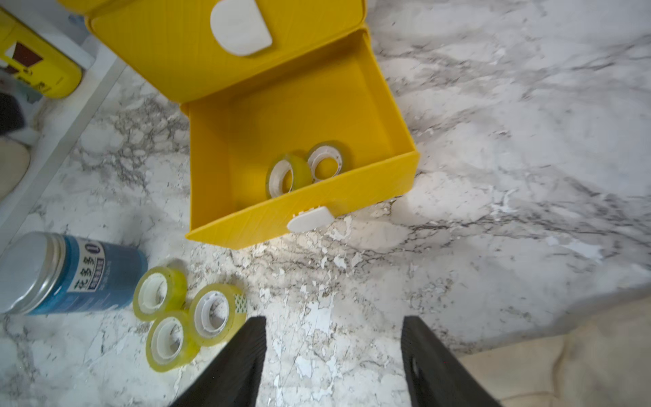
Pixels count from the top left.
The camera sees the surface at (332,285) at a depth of 20.0 cm.
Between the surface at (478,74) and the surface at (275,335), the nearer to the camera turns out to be the surface at (275,335).
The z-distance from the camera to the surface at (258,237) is 21.3 cm.
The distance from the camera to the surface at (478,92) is 22.6 cm.
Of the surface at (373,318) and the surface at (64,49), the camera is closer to the surface at (373,318).
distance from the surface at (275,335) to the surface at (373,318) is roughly 8.5 cm
